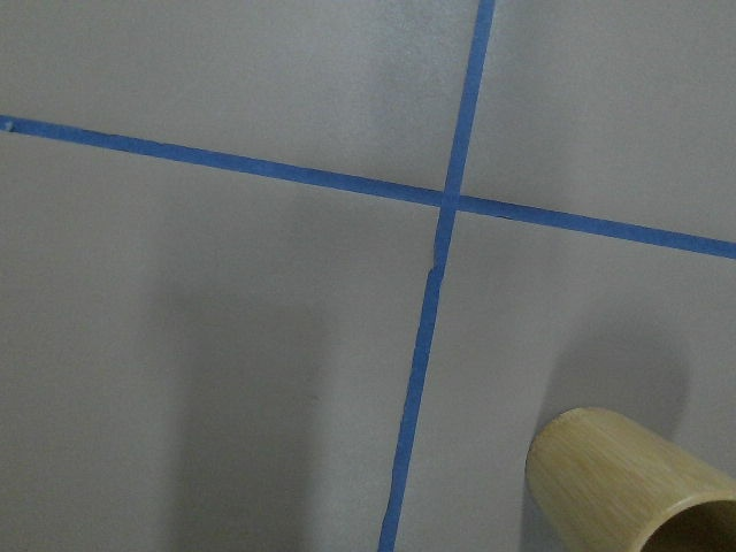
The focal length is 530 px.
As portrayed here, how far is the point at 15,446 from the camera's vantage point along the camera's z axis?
0.339m

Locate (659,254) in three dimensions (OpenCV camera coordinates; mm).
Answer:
(185, -12, 339)

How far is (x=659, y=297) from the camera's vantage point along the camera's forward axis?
339mm

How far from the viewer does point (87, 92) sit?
341 millimetres

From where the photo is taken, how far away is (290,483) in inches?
13.32

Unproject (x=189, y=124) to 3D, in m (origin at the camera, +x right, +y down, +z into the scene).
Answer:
(-0.115, -0.096, 0.340)

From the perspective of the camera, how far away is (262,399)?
339 millimetres

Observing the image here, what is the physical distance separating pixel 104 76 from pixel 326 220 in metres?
0.170

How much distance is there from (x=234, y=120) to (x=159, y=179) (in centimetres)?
6.1

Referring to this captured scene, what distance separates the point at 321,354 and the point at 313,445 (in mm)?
58

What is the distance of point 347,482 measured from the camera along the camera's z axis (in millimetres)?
338

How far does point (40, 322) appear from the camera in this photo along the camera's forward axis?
1.113 ft

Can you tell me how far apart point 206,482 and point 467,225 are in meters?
0.233

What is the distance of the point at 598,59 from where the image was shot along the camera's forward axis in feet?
1.115

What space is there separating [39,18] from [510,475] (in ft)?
1.382

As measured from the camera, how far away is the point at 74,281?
339 millimetres

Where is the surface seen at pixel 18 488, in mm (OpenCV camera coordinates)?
(-224, 137, 338)

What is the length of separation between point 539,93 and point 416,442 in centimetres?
23.6
